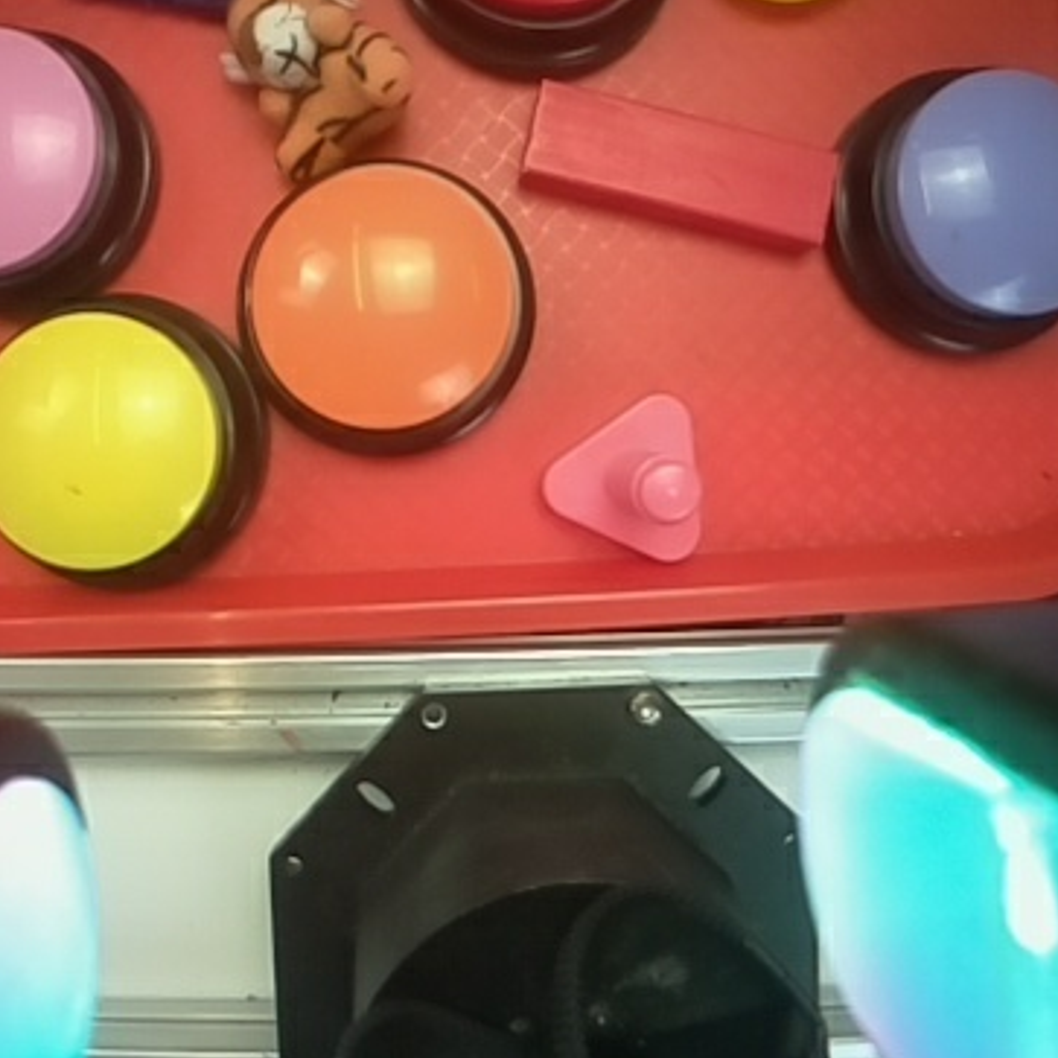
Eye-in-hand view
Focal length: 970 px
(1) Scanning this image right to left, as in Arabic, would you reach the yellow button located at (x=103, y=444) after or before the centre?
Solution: After.
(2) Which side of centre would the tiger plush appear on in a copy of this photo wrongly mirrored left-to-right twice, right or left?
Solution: Left.
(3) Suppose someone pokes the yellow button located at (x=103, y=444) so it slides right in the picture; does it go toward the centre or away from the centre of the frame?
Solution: Toward the centre.
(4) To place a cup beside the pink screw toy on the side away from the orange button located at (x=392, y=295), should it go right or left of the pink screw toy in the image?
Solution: Right.
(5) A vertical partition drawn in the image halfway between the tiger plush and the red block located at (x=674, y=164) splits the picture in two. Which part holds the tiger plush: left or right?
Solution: Left.
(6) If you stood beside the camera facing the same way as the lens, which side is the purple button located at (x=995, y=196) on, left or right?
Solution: Right.
